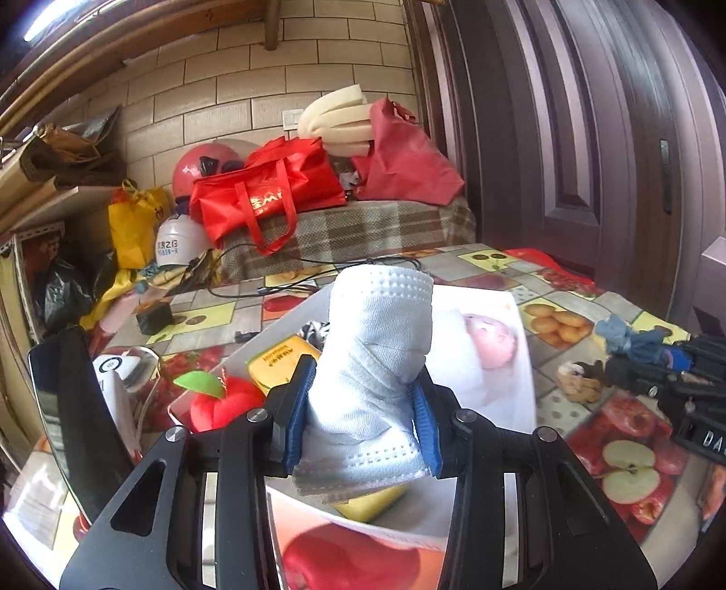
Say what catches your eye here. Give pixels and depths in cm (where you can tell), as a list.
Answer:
- white box (499, 301): 31.2 cm
- red plush apple (223, 404): 16.2 cm
- yellow pack (277, 359): 19.6 cm
- rolled pale-blue face mask (377, 354): 7.9 cm
- dark tablet (73, 418)

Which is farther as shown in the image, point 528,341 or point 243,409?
point 528,341

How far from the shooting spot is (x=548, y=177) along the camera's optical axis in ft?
2.10

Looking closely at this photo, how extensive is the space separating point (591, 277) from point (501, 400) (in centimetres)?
65.2

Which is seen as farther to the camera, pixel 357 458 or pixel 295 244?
pixel 295 244

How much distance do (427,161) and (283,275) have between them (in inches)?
18.83

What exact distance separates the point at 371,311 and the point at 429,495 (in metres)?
0.14

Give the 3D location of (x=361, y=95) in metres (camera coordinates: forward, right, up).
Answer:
(0.630, 0.008, 0.565)

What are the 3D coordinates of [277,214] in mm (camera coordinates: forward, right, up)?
(633, -197, 200)

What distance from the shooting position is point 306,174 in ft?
2.06

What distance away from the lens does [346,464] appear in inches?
3.02

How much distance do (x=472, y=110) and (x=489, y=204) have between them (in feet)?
0.99

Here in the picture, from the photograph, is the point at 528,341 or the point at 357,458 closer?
the point at 357,458

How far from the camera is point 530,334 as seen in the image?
0.953 ft

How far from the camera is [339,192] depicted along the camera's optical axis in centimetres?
71.9

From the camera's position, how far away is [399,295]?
0.08m

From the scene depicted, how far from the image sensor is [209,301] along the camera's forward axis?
0.48m

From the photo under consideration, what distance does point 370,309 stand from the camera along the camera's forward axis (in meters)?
0.08
